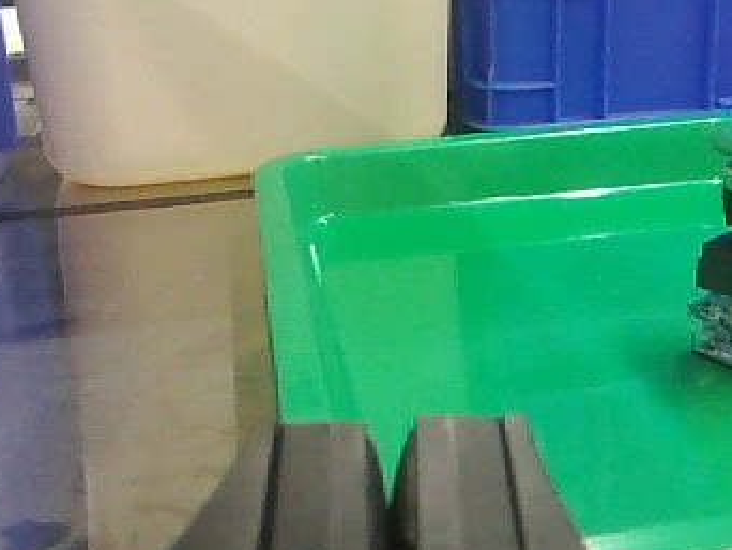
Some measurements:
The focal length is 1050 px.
Of the spot at pixel (x=50, y=114) and the spot at pixel (x=26, y=503), the one in front from the camera's view is the spot at pixel (x=26, y=503).
A string stretched from the spot at pixel (x=326, y=131) to the spot at pixel (x=531, y=275) would measure 0.182 meters.
The distance from the camera to the spot at pixel (x=589, y=251) is 0.440 meters.
Between the spot at pixel (x=326, y=131) and the spot at pixel (x=563, y=292), the one lying at greater depth is the spot at pixel (x=326, y=131).
The range from the camera to the spot at pixel (x=531, y=275) is 0.419 meters.
The spot at pixel (x=118, y=52) is at a depth of 0.524 meters.
